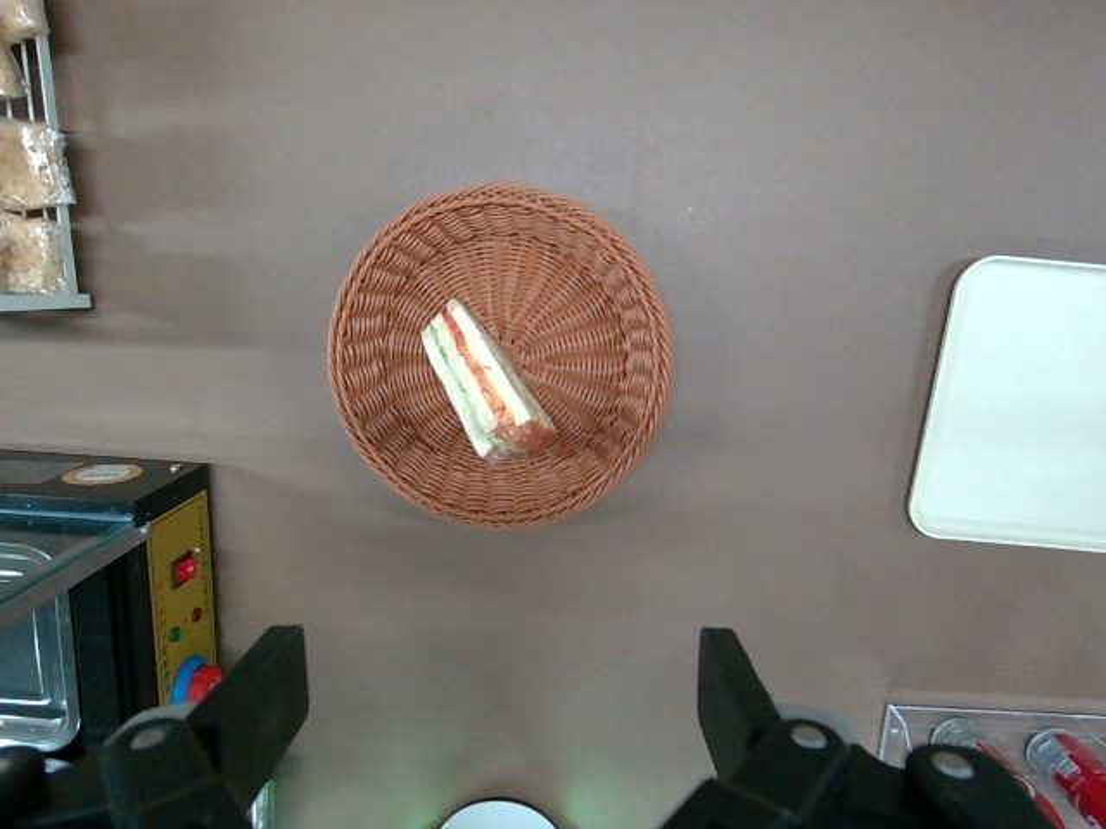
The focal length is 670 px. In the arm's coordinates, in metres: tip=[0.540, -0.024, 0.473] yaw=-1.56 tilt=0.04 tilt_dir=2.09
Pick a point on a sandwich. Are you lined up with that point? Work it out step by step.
Sandwich: pixel (505, 422)
Spot straight below the gripper: (559, 387)
Gap right in the image: about -0.037 m
Gap up in the image: about -0.011 m
Image right, in the arm's axes = (cos(yaw), sin(yaw)) = (cos(-1.56), sin(-1.56)) = (0.011, -1.000)
Image up, in the arm's axes = (-sin(yaw), cos(yaw)) = (1.000, 0.011)
Move = gap right * image right + gap up * image up = -0.037 * (0.011, -1.000) + (-0.011) * (1.000, 0.011) = (-0.011, 0.037) m
Target = tip + move = (0.540, -0.024) + (-0.011, 0.037) = (0.529, 0.013) m
Distance to move = sqrt((-0.011)^2 + 0.037^2) = 0.039 m
Lined up (within 0.02 m)? 0.039 >= 0.02, so no
